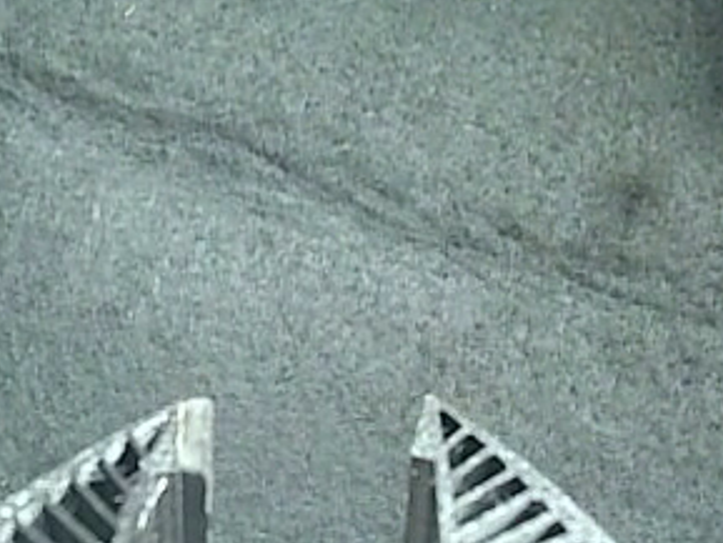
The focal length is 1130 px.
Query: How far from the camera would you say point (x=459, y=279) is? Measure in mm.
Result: approximately 196 mm
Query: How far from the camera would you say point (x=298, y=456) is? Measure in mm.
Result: approximately 176 mm
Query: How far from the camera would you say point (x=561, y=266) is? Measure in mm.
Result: approximately 203 mm
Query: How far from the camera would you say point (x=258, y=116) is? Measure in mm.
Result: approximately 198 mm
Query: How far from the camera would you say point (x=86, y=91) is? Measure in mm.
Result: approximately 191 mm
